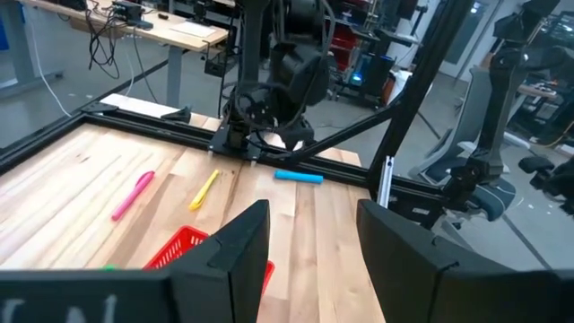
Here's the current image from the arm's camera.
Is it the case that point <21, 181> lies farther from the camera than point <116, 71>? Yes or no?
No
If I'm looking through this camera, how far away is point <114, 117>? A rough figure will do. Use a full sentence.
Relative to the camera, point <114, 117> sits at a depth of 711 mm.
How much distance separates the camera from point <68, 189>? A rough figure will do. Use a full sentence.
Seen from the camera, point <68, 189> lies at a depth of 515 mm.
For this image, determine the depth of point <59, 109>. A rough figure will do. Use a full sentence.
Measured from the camera, point <59, 109> is 2202 mm away.
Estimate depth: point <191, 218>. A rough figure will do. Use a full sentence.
Point <191, 218> appears at a camera distance of 530 mm.
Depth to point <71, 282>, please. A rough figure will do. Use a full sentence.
The depth of point <71, 282> is 35 mm.
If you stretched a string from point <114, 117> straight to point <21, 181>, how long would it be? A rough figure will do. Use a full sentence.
The segment joining point <114, 117> and point <21, 181> has a length of 257 mm.
